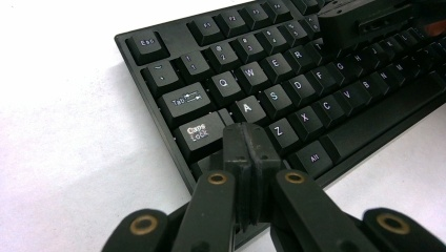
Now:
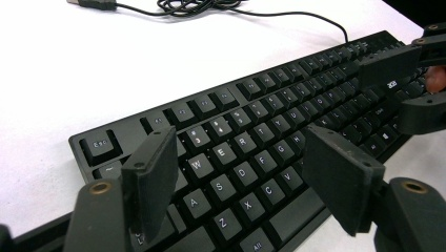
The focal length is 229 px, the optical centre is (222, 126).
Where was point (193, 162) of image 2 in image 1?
[245, 69]
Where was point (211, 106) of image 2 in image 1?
[264, 16]
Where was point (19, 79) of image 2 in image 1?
out of view
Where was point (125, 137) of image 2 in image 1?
[173, 39]
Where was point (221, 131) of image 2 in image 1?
[275, 42]
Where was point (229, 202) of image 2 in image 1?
[285, 112]
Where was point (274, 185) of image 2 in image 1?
[332, 101]
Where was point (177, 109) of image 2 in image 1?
[226, 15]
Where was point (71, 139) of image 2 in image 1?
[116, 37]
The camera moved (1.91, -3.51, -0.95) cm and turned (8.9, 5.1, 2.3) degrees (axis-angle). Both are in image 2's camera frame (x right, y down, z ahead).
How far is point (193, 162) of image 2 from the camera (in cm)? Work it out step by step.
Same point in image 1: (245, 69)
Lens distortion: small
With the camera's turn undone = (245, 69) rotated by (-8.9, -5.1, -2.3) degrees = (223, 105)
Parallax in y = 105 − 162 = -57 px
Pixels from centre = 105 − 126 = -21 px
Depth = (focal length × move down − pixels from centre × move ahead) / parallax = (229 × (-3.51) − (-21) × (-0.95)) / (-57) = (-803.79 − 19.95) / (-57) = -823.74 / (-57) = 14.5 cm
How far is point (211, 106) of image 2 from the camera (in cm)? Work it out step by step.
Same point in image 1: (264, 16)
Lens distortion: small
With the camera's turn undone = (264, 16) rotated by (-8.9, -5.1, -2.3) degrees = (238, 57)
Parallax in y = 57 − 106 = -49 px
Pixels from centre = 57 − 126 = -69 px
Depth = (focal length × move down − pixels from centre × move ahead) / parallax = (229 × (-3.51) − (-69) × (-0.95)) / (-49) = (-803.79 − 65.55) / (-49) = -869.34 / (-49) = 17.7 cm
